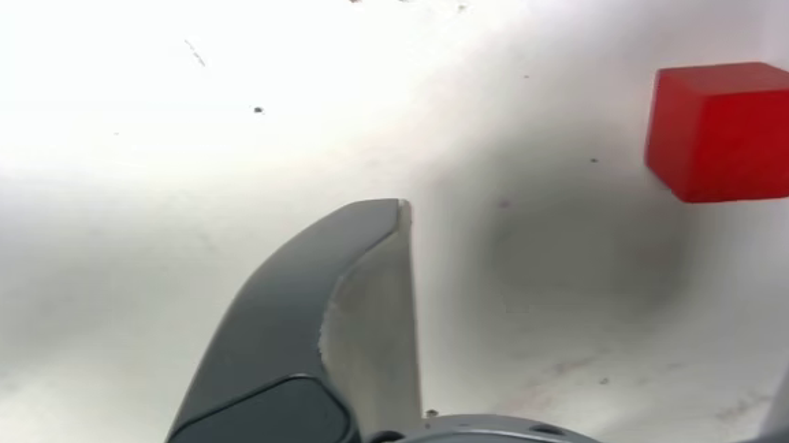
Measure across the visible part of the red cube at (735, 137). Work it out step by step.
Actual span ≈ 5.1 cm
Endpoints: (735, 64), (735, 200)
Apparent span = 200 - 64 = 136 px
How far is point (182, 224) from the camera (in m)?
0.247
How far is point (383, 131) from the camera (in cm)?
22.3
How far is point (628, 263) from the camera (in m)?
0.254
